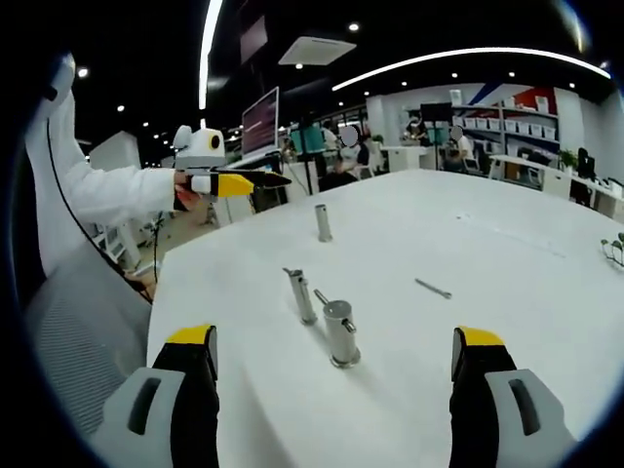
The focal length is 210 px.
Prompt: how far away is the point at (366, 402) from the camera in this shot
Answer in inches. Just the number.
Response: 4.6

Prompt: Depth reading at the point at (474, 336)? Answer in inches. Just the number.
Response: 2.8

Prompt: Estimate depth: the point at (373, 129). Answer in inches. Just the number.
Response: 210.2

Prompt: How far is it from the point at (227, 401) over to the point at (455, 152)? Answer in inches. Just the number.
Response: 207.4

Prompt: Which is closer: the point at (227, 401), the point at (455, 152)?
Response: point at (227, 401)

